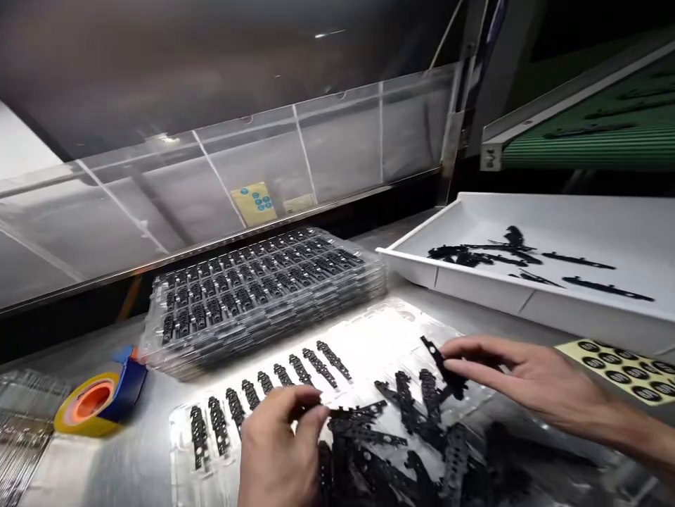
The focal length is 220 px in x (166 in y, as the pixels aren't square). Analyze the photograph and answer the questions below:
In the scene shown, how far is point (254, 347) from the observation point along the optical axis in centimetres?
42.8

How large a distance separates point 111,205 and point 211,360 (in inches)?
18.31

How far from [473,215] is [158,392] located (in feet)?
3.040

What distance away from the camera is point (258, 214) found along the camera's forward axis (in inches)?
21.72

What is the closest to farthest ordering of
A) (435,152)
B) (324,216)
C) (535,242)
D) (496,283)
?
(496,283) < (535,242) < (435,152) < (324,216)

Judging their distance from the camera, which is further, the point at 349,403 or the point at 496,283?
the point at 496,283

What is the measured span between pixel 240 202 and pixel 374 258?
1.165 feet

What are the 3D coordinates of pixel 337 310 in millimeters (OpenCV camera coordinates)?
(-5, 163, 492)

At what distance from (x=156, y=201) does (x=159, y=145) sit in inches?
5.70

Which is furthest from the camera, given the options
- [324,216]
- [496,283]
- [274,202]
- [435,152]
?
[324,216]

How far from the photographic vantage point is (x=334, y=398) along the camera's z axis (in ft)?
1.110

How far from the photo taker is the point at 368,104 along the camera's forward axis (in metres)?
0.560

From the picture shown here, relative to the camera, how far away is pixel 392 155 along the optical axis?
67.0 cm

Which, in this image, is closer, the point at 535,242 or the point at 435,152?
the point at 535,242

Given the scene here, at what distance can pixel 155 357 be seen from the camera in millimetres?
298

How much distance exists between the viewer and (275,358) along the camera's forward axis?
0.400 metres

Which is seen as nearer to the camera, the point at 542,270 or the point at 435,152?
the point at 542,270

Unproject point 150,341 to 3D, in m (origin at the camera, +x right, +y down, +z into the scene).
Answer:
(-0.317, 0.203, 0.308)

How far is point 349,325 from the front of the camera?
1.491 feet

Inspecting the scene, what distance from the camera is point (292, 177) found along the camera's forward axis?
533 millimetres

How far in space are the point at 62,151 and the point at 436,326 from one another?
2.607ft

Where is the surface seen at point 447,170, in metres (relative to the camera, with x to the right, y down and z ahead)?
(0.314, -0.332, 0.793)

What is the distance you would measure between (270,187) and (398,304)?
44.8 cm
